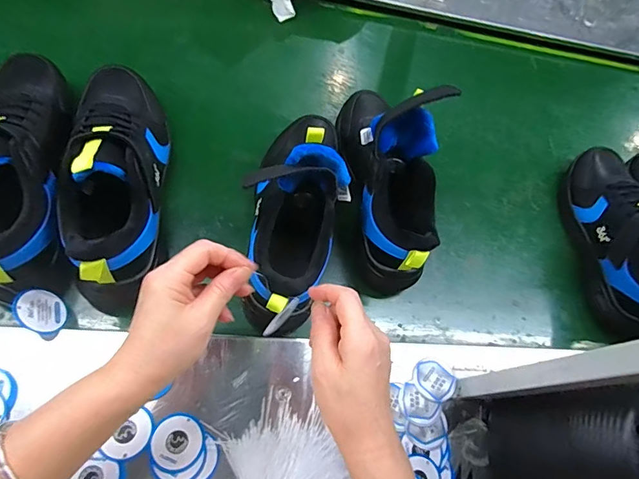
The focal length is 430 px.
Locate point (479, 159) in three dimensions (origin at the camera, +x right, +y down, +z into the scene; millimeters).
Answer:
(243, -122, 653)

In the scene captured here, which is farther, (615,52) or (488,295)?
(615,52)

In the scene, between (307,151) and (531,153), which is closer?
(307,151)

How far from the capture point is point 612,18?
2.769 feet

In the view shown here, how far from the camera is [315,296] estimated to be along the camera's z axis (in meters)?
0.359

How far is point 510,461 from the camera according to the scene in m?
0.432

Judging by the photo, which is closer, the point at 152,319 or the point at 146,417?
the point at 152,319

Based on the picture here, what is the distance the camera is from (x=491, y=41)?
2.534ft

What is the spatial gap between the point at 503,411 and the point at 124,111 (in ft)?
1.720

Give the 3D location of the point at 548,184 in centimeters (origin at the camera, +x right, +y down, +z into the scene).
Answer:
(35.6, -8.6, 66.6)

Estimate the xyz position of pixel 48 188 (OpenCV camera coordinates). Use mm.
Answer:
(-263, -49, 416)

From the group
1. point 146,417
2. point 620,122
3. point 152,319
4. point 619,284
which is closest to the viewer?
point 152,319

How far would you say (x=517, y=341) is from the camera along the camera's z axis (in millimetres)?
550

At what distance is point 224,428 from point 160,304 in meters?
0.173

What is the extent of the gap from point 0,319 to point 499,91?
76.3 centimetres

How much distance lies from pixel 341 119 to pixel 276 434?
398 millimetres

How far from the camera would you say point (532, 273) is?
60.0 centimetres

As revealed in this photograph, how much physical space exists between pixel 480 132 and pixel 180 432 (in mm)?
588

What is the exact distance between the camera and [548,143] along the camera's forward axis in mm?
702

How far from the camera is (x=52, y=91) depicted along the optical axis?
19.65 inches

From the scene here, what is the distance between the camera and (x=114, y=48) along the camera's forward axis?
573 millimetres

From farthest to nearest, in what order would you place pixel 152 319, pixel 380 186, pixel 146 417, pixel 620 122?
pixel 620 122 > pixel 380 186 > pixel 146 417 > pixel 152 319

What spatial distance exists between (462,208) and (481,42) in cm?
35.1
